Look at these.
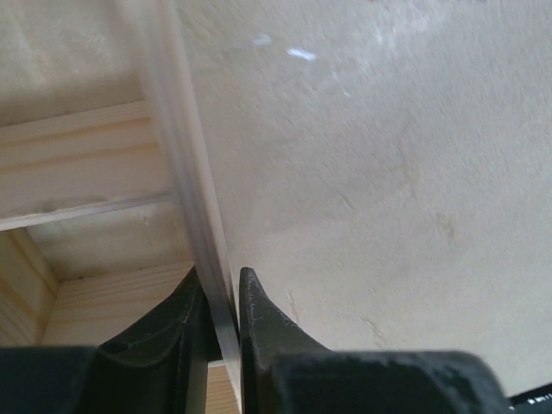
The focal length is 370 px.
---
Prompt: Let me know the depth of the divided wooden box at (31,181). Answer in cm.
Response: About 9.0 cm.

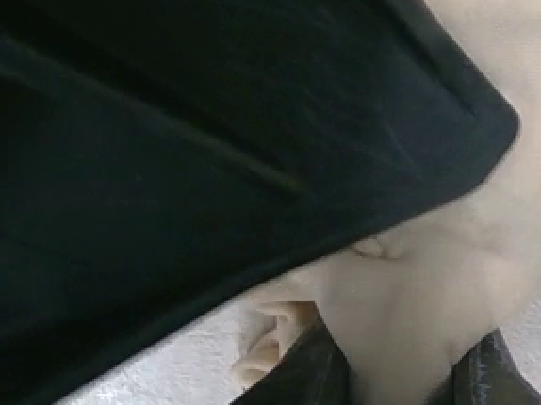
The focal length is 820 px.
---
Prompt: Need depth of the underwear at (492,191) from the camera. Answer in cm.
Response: About 11.0 cm.

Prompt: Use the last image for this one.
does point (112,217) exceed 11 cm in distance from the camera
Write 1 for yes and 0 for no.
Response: 0

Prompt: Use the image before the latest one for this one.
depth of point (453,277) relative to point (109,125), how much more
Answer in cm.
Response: About 10.8 cm.

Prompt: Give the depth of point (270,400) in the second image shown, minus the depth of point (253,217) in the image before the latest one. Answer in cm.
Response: -6.3 cm.

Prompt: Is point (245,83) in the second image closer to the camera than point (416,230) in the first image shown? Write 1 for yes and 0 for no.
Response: 1

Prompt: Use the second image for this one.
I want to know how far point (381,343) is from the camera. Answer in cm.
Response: About 11.1 cm.

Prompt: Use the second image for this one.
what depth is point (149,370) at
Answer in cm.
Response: About 16.7 cm.

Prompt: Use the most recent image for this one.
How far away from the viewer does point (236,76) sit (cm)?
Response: About 7.8 cm.

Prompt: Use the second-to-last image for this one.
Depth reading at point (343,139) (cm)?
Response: About 14.5 cm.

